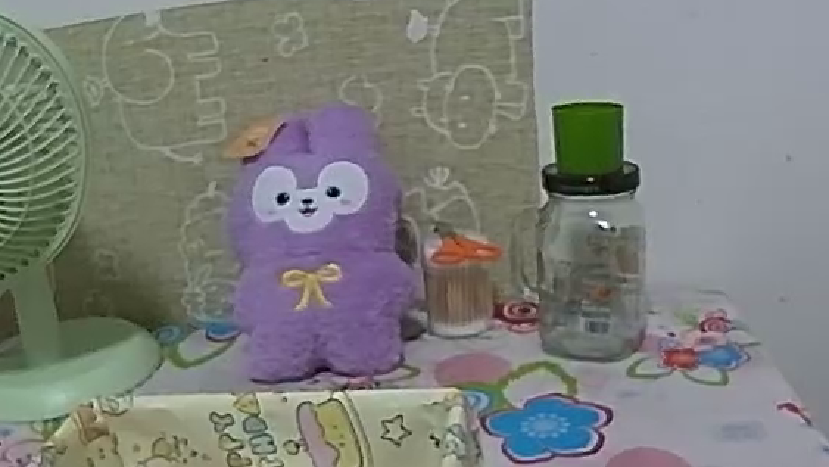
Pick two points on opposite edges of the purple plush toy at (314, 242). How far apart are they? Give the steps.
Physical size ≈ 12.6 cm
Edges: (233, 249), (393, 236)
Size in pixels = √((393 − 233)² + (249 − 236)²) = 161 px
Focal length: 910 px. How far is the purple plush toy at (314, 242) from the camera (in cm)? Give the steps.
Distance = focal length × physical size / size in pixels = 910 × 12.6 / 161 = 71.2 cm
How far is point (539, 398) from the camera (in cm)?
62.1
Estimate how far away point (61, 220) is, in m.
0.593
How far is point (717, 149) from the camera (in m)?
0.754
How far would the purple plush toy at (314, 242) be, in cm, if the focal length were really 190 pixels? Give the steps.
Distance = focal length × physical size / size in pixels = 190 × 12.6 / 161 = 14.9 cm
